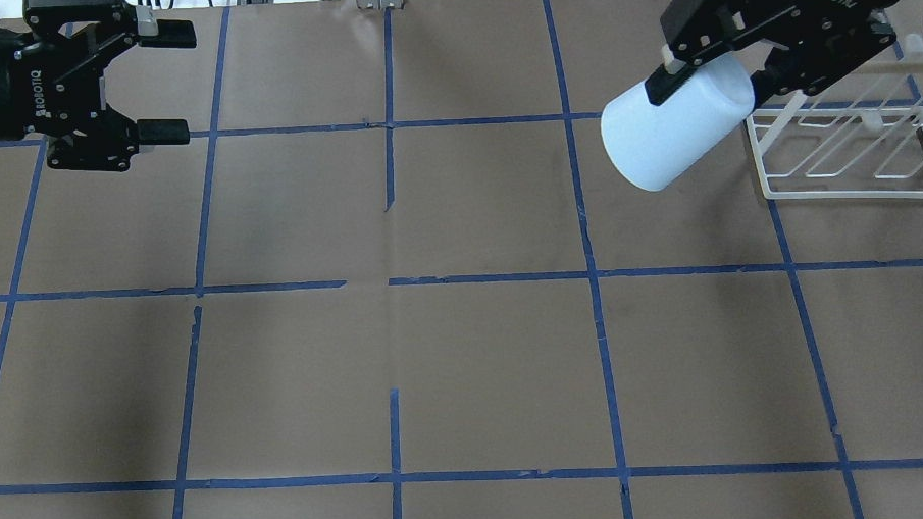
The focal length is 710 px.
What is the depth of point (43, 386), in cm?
85.4
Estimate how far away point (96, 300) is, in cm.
89.8
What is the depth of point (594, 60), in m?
1.00
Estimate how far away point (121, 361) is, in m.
0.86
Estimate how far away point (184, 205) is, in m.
0.95
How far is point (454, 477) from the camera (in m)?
0.78
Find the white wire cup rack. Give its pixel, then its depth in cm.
(829, 154), 90.9 cm
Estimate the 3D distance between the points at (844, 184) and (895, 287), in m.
0.15
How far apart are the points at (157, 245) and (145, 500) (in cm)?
32.2
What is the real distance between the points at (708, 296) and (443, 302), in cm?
31.7
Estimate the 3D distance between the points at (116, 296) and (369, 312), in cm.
32.1
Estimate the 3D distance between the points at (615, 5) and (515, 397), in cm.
61.8
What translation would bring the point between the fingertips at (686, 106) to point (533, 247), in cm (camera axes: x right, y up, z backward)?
-2.3, -7.5, -38.8
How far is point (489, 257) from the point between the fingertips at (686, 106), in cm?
40.1
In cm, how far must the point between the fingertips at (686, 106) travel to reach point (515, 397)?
40.2
